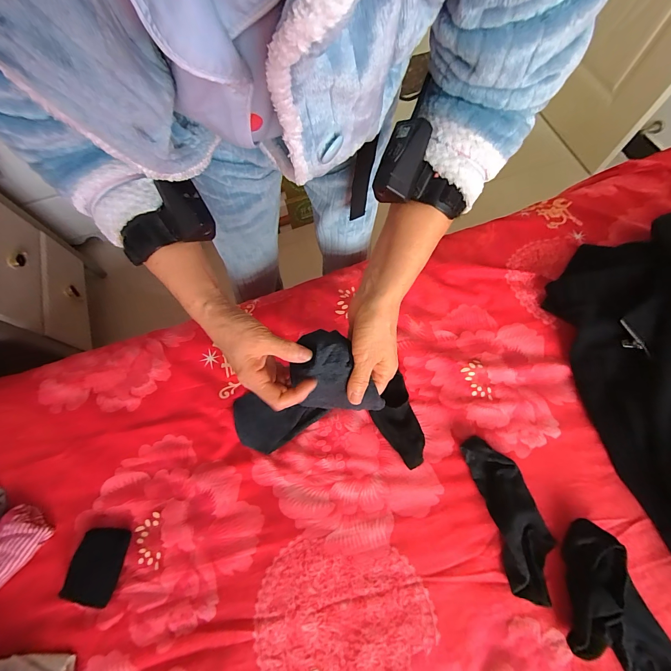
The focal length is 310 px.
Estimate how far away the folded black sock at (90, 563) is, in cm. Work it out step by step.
Endpoints: (110, 527), (82, 606)
Real span ≈ 11.2 cm
Span in pixels = √((110 - 82)² + (606 - 527)²) = 84 px
Depth = focal length × real span / span in pixels = 310 × 11.2 / 84 = 41.3 cm
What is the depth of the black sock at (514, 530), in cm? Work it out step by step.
Endpoints: (480, 437), (542, 606)
Real span ≈ 24.2 cm
Span in pixels = √((542 - 480)² + (606 - 437)²) = 180 px
Depth = focal length × real span / span in pixels = 310 × 24.2 / 180 = 41.7 cm
